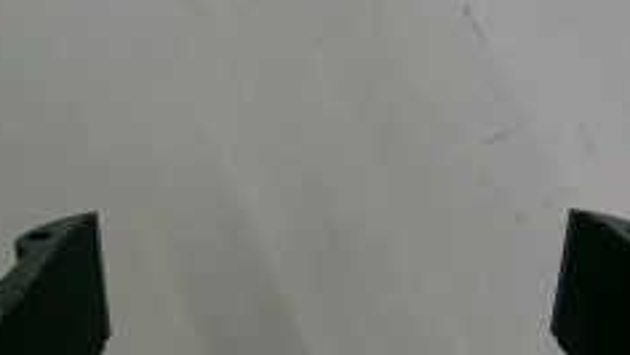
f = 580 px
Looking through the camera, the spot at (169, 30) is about 190 mm away.
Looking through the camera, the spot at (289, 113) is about 191 mm away.
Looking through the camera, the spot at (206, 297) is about 178 mm away.
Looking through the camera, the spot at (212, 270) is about 179 mm away.
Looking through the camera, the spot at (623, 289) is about 88 mm away.
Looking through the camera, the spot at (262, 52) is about 193 mm away.
